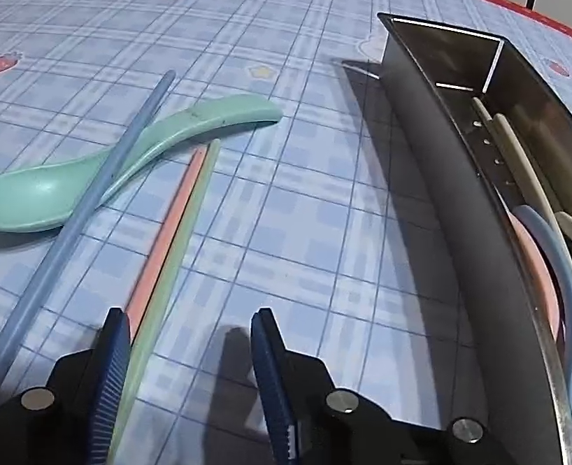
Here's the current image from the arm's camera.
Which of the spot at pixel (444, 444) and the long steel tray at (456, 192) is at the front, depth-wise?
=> The spot at pixel (444, 444)
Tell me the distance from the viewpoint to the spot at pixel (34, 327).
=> 12.7 centimetres
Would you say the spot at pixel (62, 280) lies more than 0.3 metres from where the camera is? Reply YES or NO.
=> NO
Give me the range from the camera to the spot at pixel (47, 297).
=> 13.5 centimetres
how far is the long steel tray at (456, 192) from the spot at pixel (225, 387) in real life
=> 11.4 centimetres
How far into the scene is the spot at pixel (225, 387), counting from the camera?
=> 12.8 centimetres
